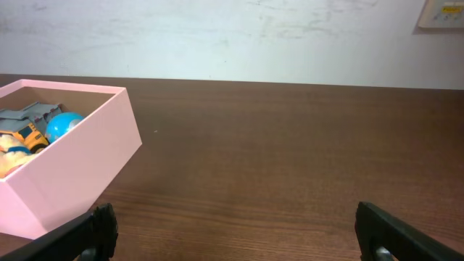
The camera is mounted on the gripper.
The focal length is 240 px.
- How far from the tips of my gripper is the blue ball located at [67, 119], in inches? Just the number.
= 13.4
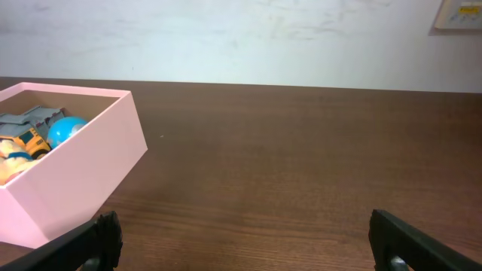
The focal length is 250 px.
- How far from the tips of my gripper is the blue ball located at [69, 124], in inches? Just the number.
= 13.4
